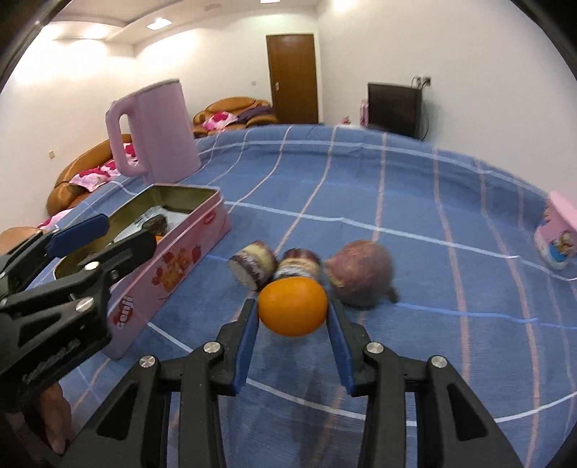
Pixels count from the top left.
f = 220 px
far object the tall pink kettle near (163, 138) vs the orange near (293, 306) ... the tall pink kettle
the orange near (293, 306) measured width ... 3.7 cm
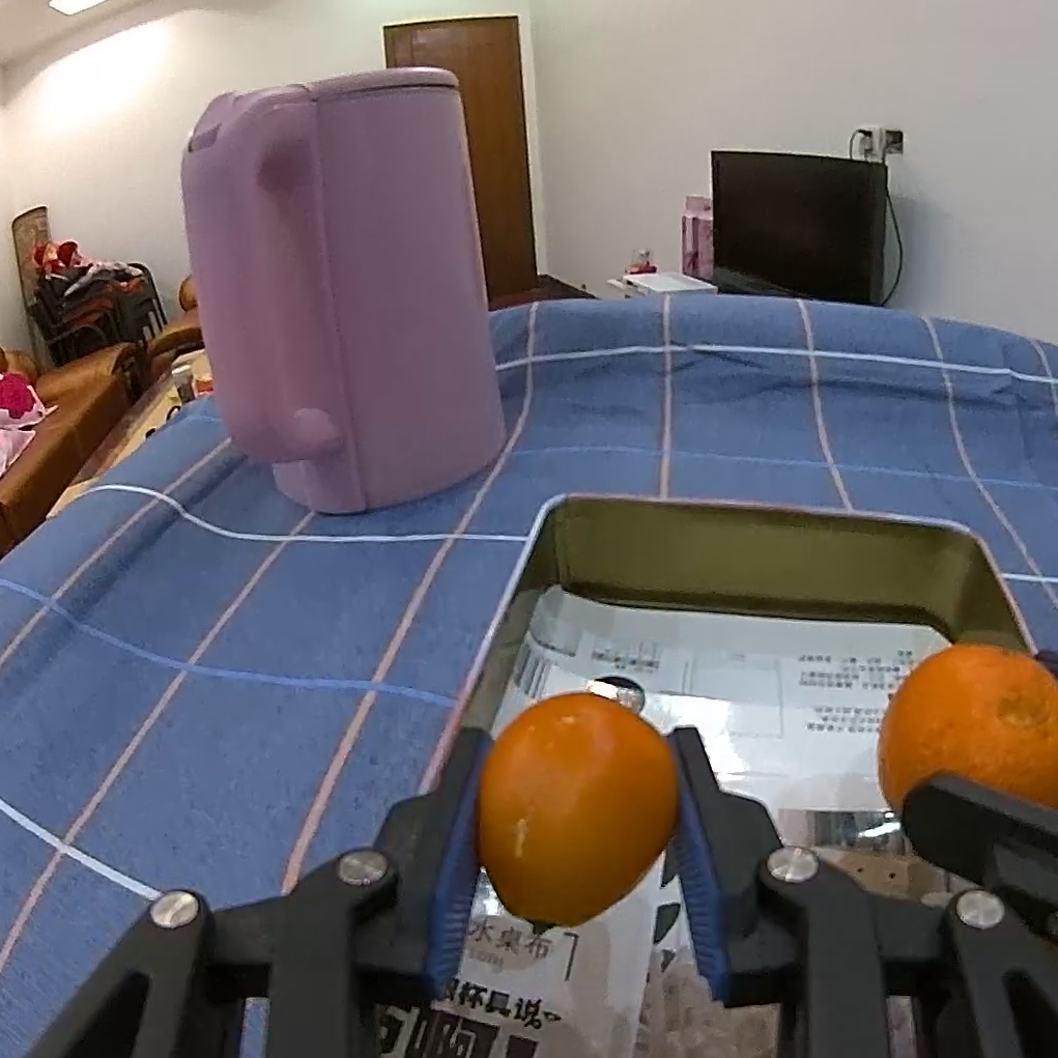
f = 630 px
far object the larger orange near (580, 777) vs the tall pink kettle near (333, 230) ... the tall pink kettle
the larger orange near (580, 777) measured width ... 3.2 cm
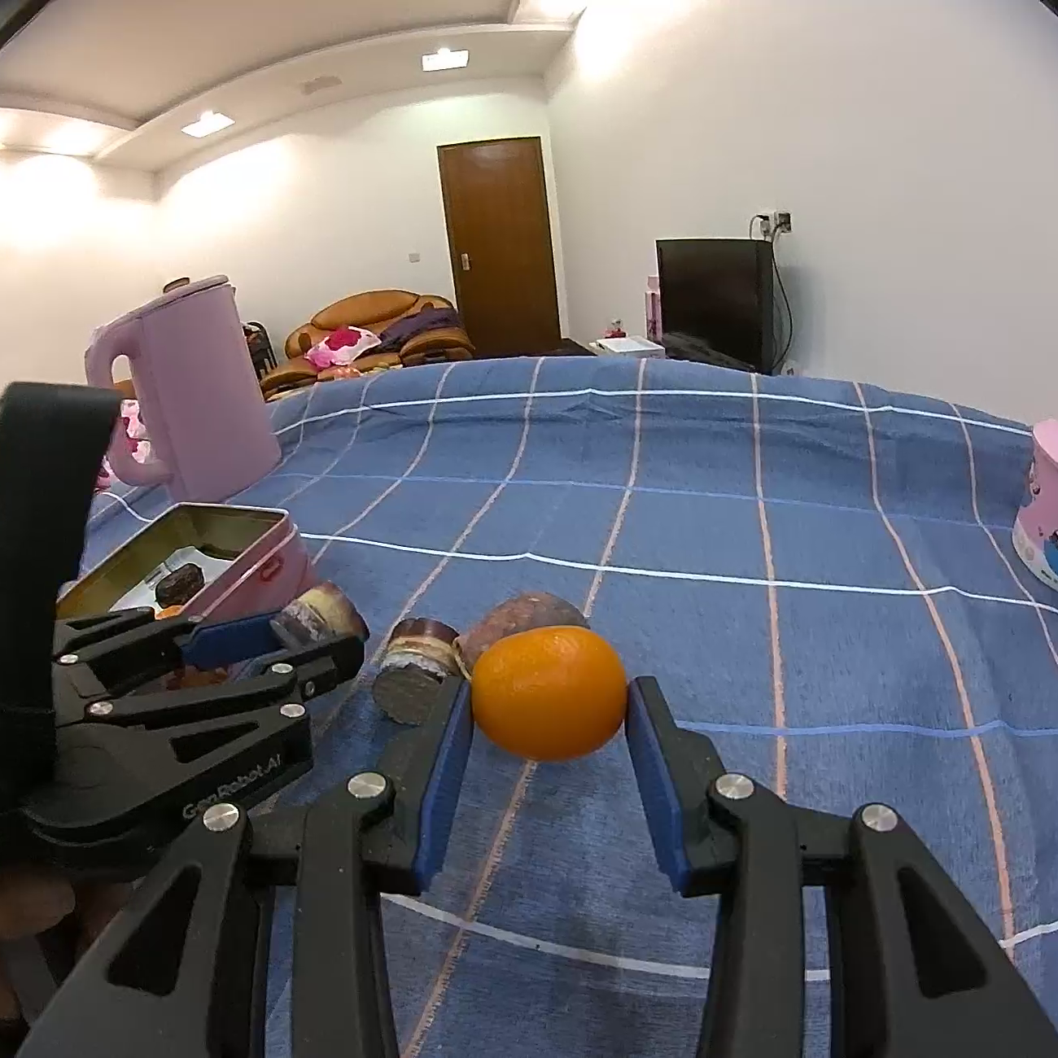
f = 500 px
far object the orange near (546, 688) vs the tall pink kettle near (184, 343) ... the tall pink kettle
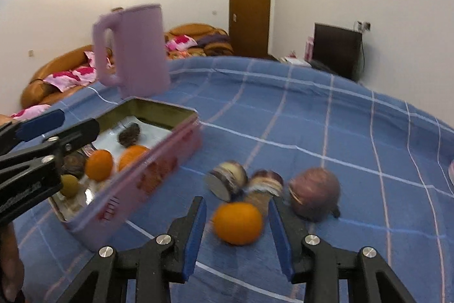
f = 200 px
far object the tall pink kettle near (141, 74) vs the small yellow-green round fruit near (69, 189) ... the tall pink kettle
